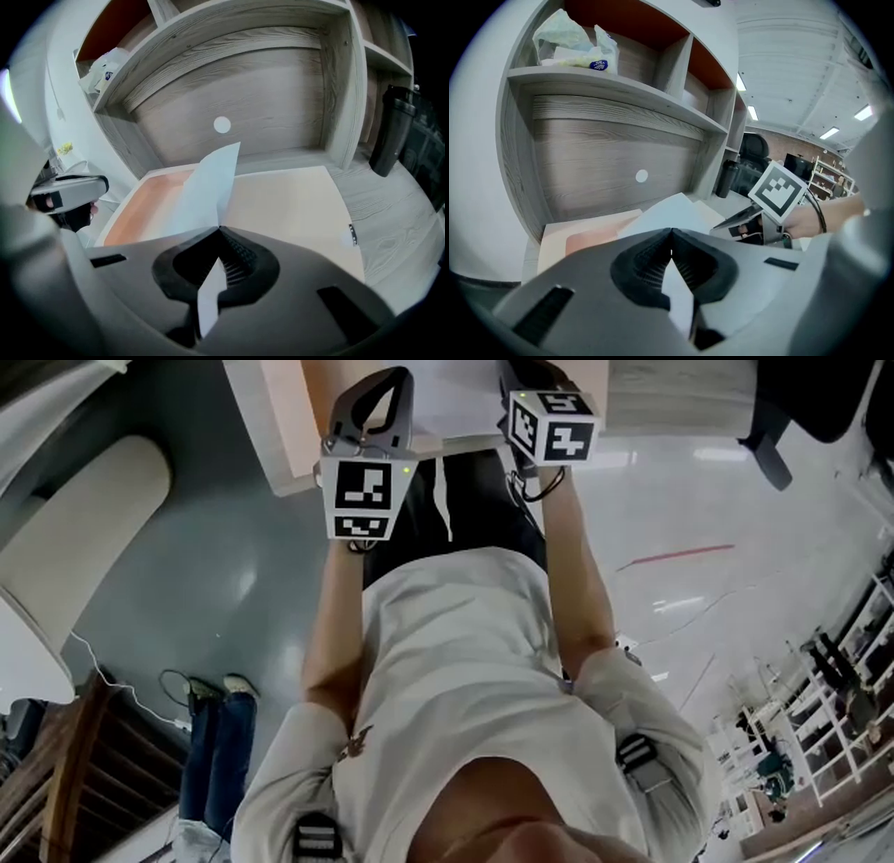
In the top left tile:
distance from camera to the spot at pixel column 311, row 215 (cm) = 13.9
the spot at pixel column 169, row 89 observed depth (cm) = 22.7
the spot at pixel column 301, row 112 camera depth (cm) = 21.4
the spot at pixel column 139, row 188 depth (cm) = 26.0
